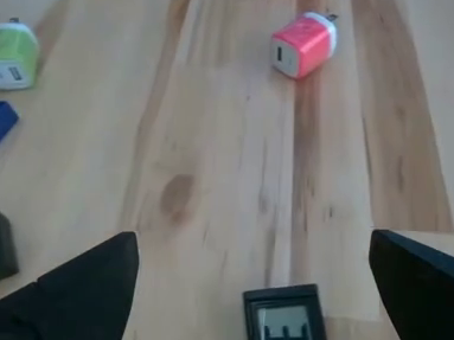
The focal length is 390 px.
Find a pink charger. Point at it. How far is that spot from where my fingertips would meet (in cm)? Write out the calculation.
Where the fingertips would meet: at (264, 243), depth: about 10.9 cm
Pink charger: at (304, 43), depth: about 24.8 cm
Ahead = object depth - fingertip depth = 24.8 - 10.9 = 13.9 cm
Right of the fingertips: about 3.9 cm
Down from the fingertips: about -10.5 cm
Total distance = sqrt(ahead^2 + right^2 + down^2) = sqrt(13.9^2 + 3.9^2 + (-10.5)^2) = 17.9 cm
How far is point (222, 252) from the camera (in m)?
0.203
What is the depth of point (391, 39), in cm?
28.9
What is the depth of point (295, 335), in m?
0.169
